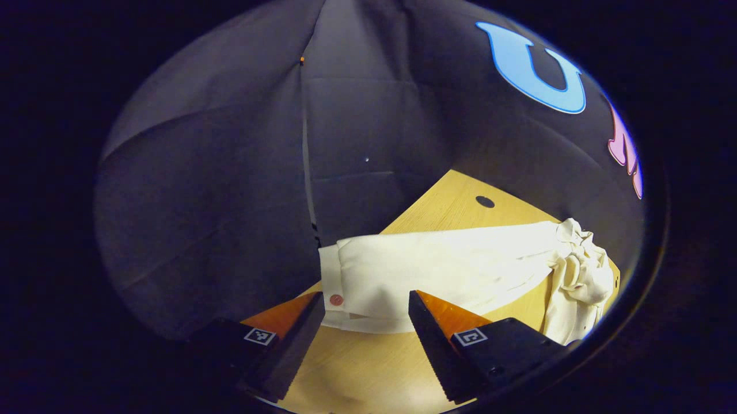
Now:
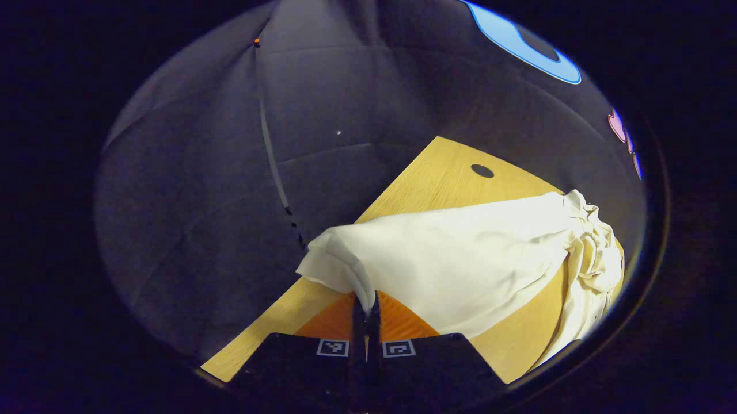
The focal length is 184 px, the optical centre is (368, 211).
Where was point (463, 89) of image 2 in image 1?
[476, 128]
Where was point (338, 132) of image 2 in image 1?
[367, 159]
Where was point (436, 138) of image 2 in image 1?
[449, 171]
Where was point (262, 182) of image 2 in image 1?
[294, 195]
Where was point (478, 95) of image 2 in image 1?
[488, 133]
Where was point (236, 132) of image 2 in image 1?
[279, 147]
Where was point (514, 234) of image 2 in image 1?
[507, 251]
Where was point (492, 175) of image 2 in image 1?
[492, 205]
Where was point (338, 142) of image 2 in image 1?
[365, 168]
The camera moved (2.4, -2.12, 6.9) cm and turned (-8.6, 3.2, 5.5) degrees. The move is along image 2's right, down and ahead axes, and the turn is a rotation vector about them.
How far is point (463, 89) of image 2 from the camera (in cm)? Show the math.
Match in image 1: (476, 128)
Lens distortion: too large to triangulate
Depth ≈ 28.0 cm
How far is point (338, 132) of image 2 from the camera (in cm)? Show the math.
Match in image 1: (367, 159)
Lens distortion: too large to triangulate
Depth ≈ 45.6 cm
